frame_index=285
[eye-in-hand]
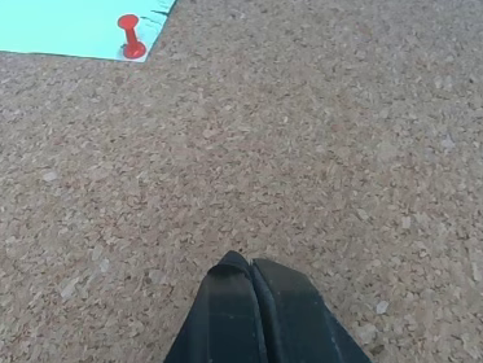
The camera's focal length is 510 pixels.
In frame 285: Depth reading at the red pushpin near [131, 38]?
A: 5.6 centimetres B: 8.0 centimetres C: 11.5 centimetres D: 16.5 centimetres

D

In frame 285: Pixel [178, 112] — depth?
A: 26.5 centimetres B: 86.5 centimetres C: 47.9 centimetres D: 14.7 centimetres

D

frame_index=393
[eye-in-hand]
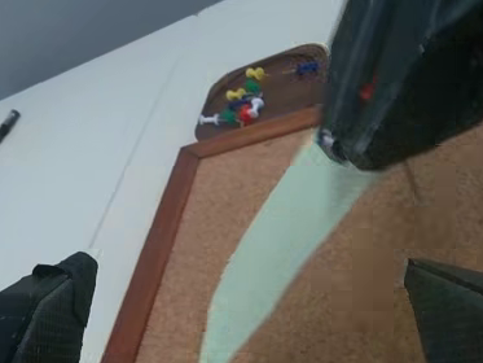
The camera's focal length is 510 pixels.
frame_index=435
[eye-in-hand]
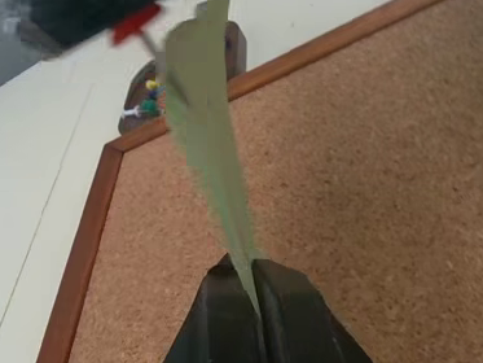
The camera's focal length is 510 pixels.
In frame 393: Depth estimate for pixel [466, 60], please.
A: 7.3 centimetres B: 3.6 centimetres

A

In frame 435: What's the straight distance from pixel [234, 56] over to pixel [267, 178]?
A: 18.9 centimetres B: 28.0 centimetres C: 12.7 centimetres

C

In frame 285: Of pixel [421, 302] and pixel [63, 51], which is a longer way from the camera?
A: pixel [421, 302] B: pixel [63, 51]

B

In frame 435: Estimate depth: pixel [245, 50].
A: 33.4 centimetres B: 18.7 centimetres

A

